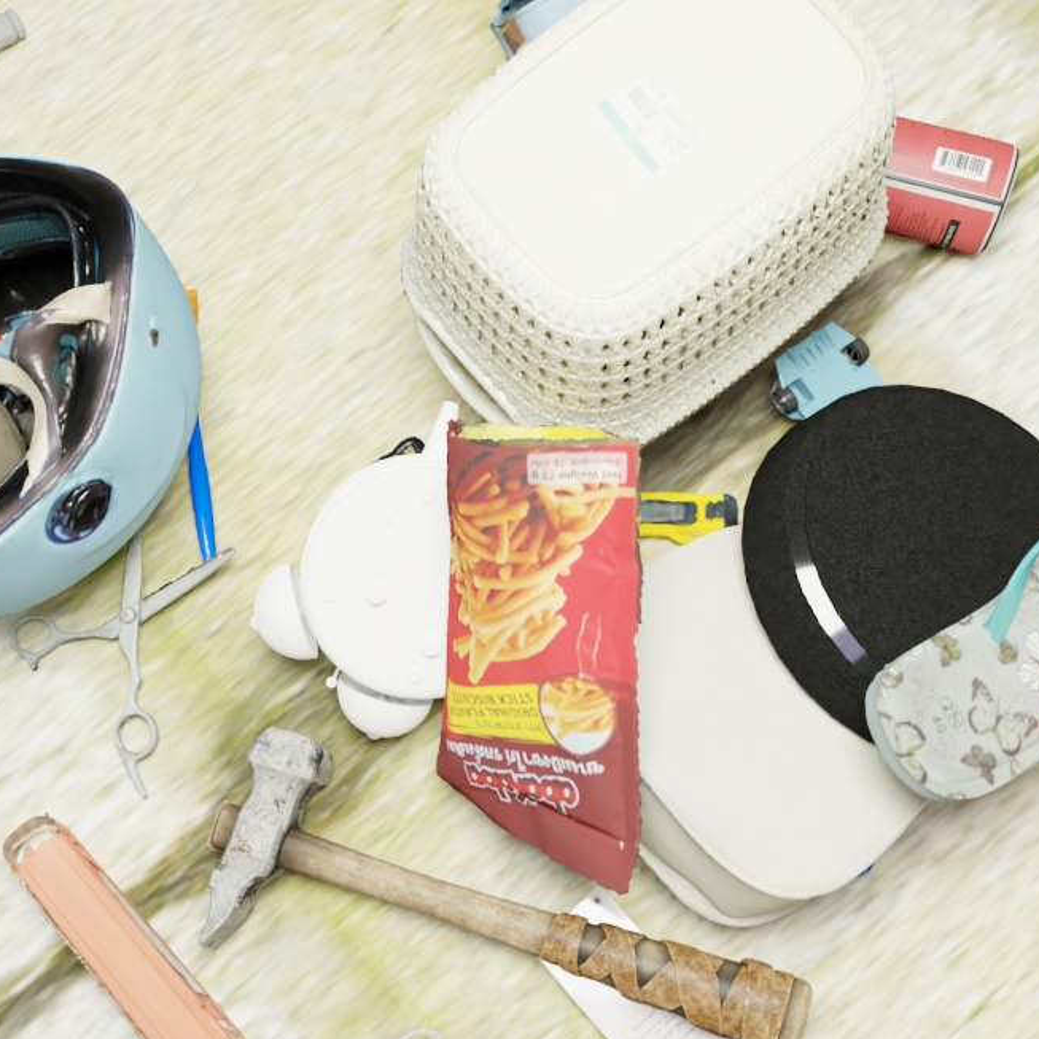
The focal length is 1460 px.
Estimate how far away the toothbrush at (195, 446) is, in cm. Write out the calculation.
Edges: (188, 291), (210, 559)
Real span parallel to the image plane ≈ 15.9 cm
Span in the image = sqrt((210 - 188)^2 + (559 - 291)^2) = 269 px
Distance = focal length * real span / span in the image = 1460 * 15.9 / 269 = 86.3 cm
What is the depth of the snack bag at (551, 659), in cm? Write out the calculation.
Edges: (554, 428), (554, 860)
Real span parallel to the image plane ≈ 20.6 cm
Span in the image = 860 - 428 = 432 px
Distance = focal length * real span / span in the image = 1460 * 20.6 / 432 = 69.6 cm
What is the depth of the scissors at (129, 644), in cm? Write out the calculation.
Edges: (231, 548), (140, 796)
Real span parallel to the image plane ≈ 15.0 cm
Span in the image = sqrt((231 - 140)^2 + (796 - 548)^2) = 264 px
Distance = focal length * real span / span in the image = 1460 * 15.0 / 264 = 83.0 cm
